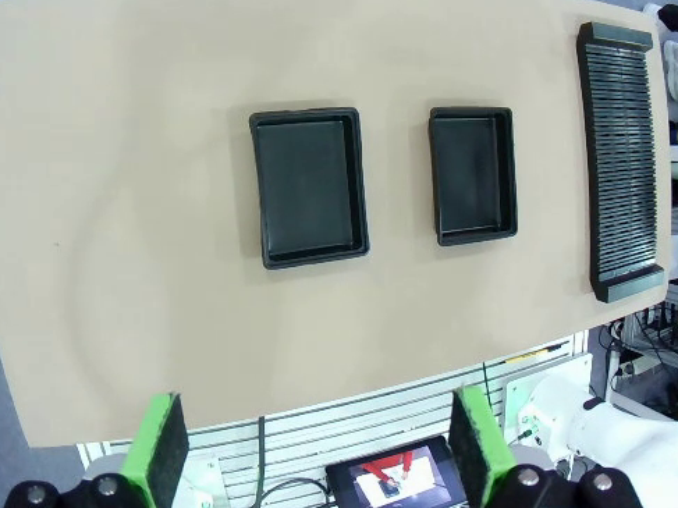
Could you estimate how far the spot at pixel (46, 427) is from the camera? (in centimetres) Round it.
roughly 57 centimetres
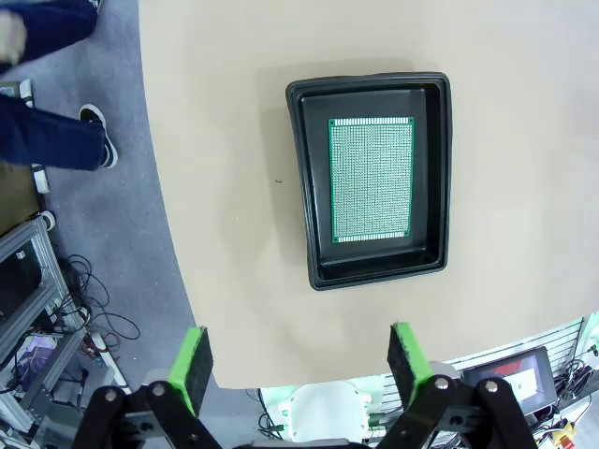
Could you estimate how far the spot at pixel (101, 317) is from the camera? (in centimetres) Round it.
roughly 143 centimetres
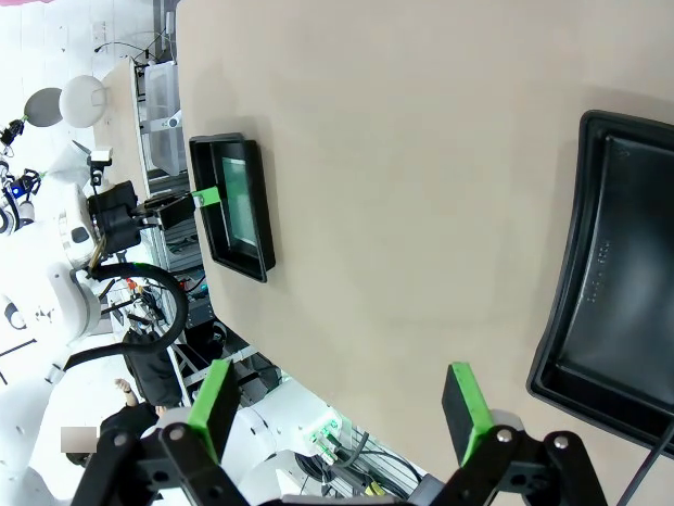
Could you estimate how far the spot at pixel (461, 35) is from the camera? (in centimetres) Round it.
roughly 23 centimetres
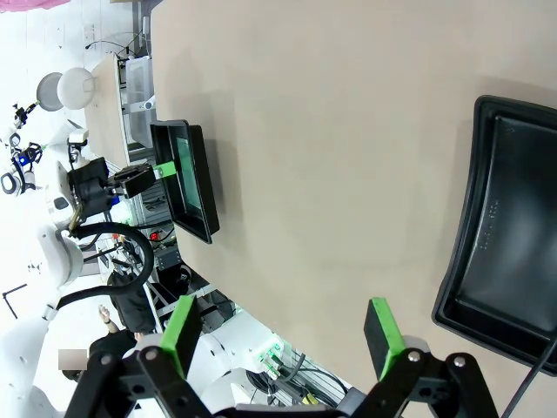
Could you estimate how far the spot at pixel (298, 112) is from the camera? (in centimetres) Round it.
roughly 33 centimetres
